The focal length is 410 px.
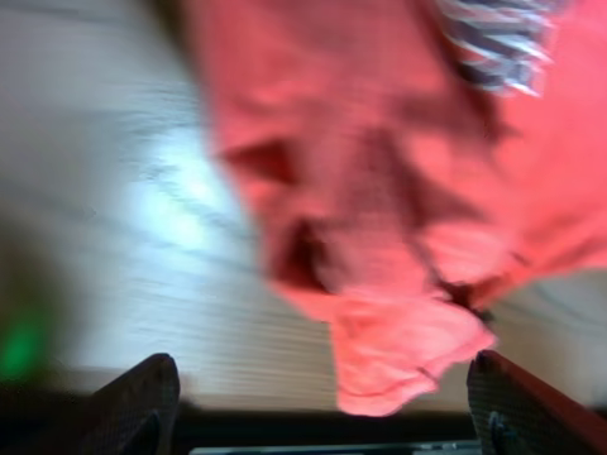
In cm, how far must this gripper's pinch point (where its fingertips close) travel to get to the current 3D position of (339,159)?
8.2

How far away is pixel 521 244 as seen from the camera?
21.0 centimetres

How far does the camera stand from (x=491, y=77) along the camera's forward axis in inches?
5.84

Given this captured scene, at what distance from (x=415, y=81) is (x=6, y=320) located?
189 mm

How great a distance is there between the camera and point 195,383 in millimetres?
230

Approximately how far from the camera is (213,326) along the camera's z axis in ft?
0.668

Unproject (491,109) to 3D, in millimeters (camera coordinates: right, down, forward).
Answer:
(74, -47, 157)

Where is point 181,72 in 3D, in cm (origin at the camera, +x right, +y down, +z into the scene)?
(-3.7, -4.8, 12.8)

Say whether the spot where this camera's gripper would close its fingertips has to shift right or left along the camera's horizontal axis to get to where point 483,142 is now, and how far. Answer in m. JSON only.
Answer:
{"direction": "right", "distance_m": 0.070}

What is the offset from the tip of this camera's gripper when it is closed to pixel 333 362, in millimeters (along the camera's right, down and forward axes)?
(14, 47, 150)

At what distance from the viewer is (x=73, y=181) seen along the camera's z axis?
0.143 m

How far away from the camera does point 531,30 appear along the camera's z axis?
140 mm

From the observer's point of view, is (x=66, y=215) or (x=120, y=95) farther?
(x=66, y=215)

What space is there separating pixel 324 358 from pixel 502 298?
0.369ft

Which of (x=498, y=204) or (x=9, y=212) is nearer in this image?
(x=9, y=212)

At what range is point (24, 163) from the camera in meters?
0.136

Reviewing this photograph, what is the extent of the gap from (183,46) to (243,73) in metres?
0.019

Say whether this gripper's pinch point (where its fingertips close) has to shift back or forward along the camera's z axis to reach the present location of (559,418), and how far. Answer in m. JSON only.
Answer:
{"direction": "back", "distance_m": 0.033}

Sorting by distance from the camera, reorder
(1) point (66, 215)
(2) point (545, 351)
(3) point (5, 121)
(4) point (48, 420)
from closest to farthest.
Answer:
(3) point (5, 121)
(1) point (66, 215)
(4) point (48, 420)
(2) point (545, 351)

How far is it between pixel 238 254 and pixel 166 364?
0.083 metres

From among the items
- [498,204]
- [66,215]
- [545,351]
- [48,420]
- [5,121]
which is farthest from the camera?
[545,351]

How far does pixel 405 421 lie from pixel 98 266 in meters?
0.251

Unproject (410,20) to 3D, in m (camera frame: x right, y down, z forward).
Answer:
(0.035, -0.067, 0.130)

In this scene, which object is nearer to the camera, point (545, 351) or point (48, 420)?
point (48, 420)

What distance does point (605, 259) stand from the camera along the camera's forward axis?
0.769 ft

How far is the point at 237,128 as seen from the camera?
0.141 m

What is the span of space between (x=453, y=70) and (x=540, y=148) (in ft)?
0.208
